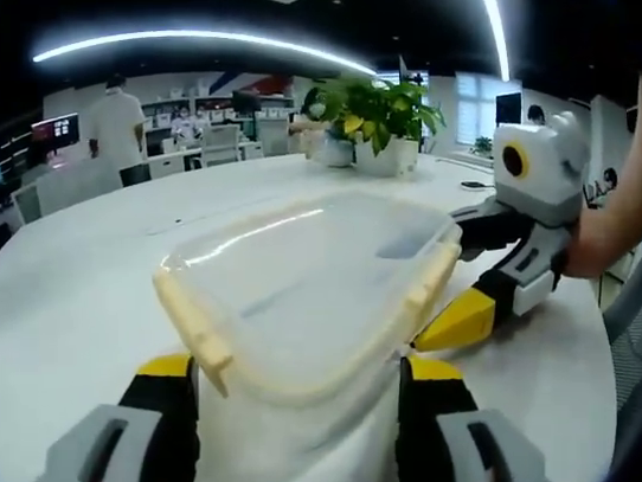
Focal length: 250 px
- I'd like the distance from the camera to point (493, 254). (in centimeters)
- approx. 26.8 centimeters
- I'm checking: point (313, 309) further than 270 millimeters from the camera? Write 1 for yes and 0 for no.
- 0
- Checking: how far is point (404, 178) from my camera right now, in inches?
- approx. 27.1 inches
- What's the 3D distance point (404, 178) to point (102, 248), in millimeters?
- approx. 733 millimeters
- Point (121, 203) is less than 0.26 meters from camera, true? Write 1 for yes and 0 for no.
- 0
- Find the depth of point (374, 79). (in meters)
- approx. 0.621 meters
